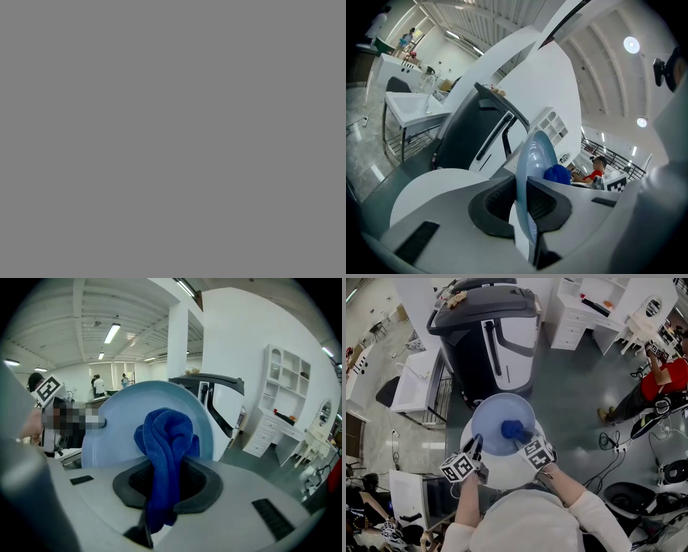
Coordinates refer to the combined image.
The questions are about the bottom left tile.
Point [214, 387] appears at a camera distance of 0.531m.
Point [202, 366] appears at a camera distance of 1.682m.
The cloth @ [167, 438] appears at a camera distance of 0.093m.
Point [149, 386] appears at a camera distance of 0.170m.
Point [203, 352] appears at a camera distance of 1.537m.
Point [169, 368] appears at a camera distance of 1.194m.
